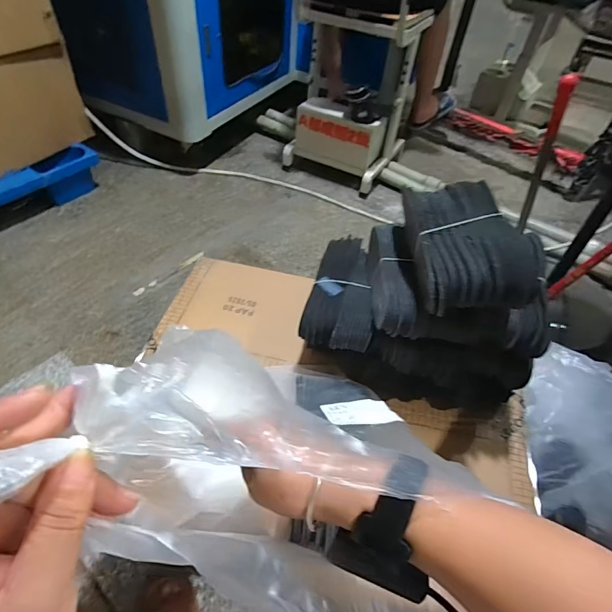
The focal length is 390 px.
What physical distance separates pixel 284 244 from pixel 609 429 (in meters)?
1.01

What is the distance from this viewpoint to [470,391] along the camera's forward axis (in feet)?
1.81

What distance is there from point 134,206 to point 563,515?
154.1cm

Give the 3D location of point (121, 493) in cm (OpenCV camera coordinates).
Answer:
(-8.6, 8.7, 18.4)

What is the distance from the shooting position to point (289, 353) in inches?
25.80

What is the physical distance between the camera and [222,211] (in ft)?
4.88

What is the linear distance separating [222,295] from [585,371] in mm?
744

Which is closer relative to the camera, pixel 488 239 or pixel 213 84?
pixel 488 239

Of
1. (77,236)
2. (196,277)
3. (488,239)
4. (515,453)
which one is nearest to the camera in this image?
(488,239)

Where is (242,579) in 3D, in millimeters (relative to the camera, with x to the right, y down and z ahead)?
(-39, 168, 242)

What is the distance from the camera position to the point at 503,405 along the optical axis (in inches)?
24.02

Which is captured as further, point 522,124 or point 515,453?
point 522,124

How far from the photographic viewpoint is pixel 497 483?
1.746 ft

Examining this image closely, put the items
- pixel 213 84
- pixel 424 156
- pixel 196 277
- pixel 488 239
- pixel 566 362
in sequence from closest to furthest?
1. pixel 488 239
2. pixel 196 277
3. pixel 566 362
4. pixel 213 84
5. pixel 424 156

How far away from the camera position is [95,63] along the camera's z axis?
1.40m

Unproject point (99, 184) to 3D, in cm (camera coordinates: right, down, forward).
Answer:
(-82.0, -48.3, 156.0)

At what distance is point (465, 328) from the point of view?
18.71 inches

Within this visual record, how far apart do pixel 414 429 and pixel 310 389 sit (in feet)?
0.57

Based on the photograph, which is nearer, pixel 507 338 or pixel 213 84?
pixel 507 338

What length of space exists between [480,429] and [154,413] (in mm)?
534

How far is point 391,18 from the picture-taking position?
1.25 m

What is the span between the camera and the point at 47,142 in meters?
1.40

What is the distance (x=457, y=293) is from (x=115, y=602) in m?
0.77
